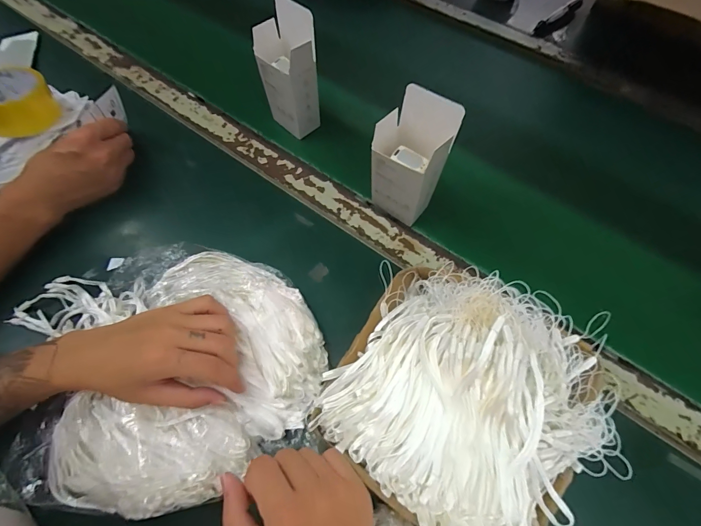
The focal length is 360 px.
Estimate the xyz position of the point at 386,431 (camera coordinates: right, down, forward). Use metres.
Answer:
(0.030, 0.140, 0.303)

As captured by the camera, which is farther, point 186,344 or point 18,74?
point 18,74

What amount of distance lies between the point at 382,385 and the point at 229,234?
0.918ft

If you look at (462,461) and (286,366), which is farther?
(286,366)

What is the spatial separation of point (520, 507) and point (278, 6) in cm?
53.4

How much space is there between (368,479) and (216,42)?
988mm

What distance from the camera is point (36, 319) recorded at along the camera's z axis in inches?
15.80

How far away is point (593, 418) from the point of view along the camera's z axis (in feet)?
0.920

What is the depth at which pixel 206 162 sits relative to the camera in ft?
1.598

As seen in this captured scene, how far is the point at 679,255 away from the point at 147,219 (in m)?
0.695

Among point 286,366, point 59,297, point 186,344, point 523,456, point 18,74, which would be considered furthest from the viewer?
point 18,74

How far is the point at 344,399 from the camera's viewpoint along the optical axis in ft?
1.040

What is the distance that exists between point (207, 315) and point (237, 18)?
700 mm

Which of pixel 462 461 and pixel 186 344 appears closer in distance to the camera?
pixel 462 461

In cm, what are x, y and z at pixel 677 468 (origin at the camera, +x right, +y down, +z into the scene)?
(29.5, 18.5, 32.7)

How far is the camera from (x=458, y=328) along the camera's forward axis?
0.988ft

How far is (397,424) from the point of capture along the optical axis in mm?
302

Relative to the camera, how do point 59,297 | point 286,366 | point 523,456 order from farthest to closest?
point 59,297
point 286,366
point 523,456

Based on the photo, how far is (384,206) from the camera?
443 mm

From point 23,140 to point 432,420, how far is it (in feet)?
1.945

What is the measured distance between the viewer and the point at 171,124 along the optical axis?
20.53 inches

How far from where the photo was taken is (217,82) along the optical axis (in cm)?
106.8

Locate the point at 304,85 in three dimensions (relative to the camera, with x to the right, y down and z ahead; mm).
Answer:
(-58, -221, 452)
